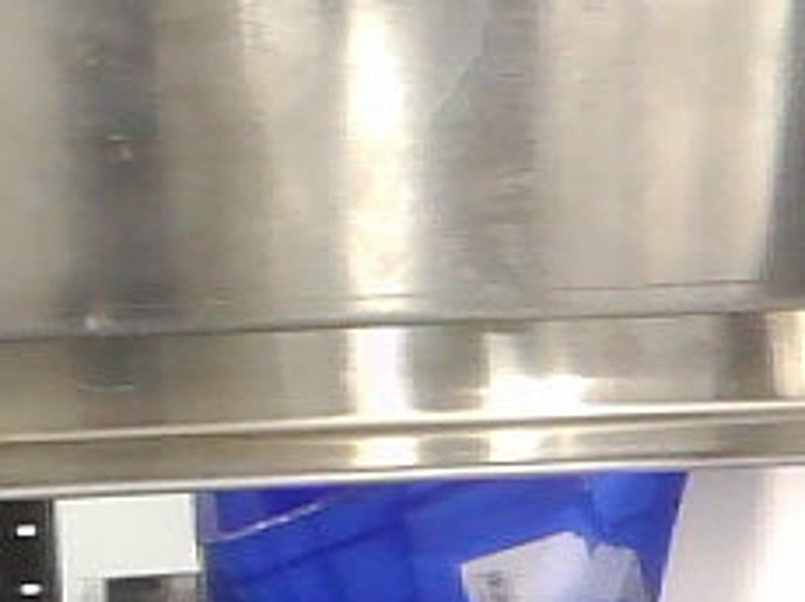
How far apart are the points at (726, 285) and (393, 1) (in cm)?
8.0
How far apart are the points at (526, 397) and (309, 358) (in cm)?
4.5
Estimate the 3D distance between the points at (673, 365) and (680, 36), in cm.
7.4
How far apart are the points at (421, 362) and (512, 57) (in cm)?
7.0
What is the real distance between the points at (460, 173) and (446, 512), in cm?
65.0
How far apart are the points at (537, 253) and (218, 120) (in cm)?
6.2
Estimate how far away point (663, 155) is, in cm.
30.7
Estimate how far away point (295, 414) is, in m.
0.35
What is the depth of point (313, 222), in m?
0.31
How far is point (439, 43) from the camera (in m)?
0.30
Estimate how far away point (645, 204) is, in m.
0.31
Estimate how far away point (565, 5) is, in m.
0.30
